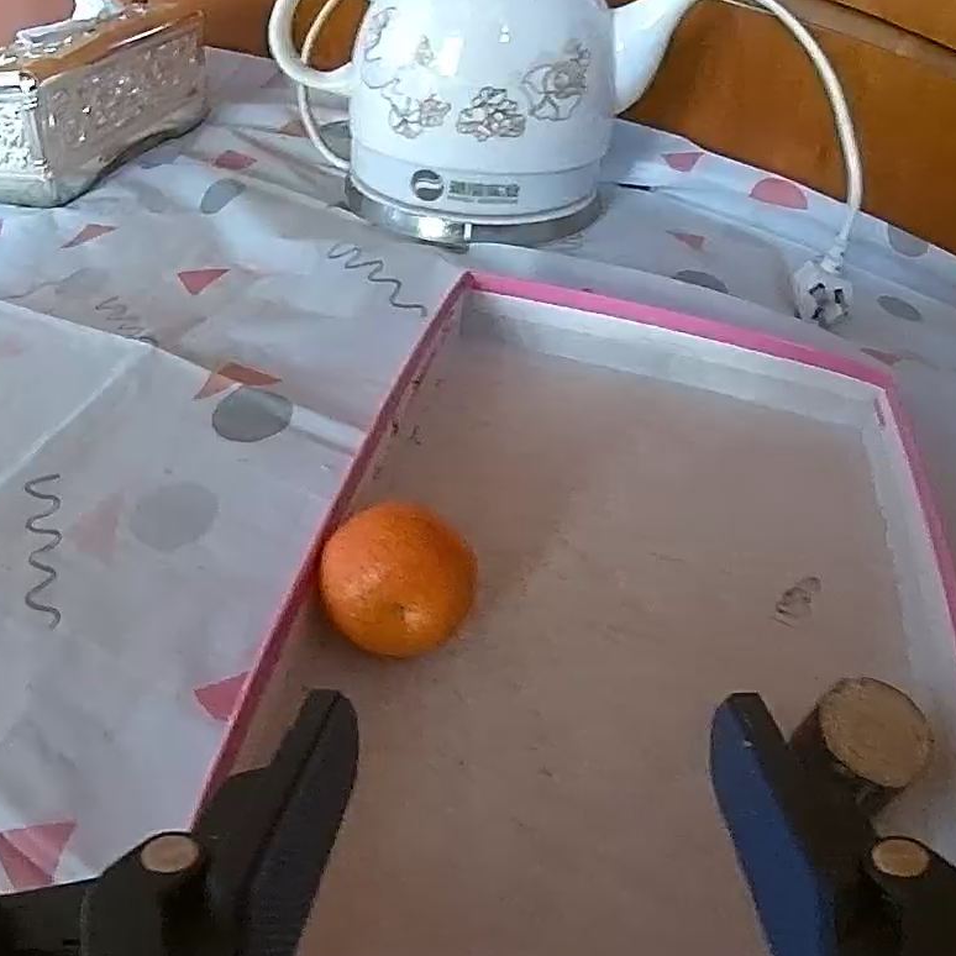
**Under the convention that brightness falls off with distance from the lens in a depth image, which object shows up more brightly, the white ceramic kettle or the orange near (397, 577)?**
The orange

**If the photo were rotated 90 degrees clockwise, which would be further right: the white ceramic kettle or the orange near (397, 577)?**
The white ceramic kettle

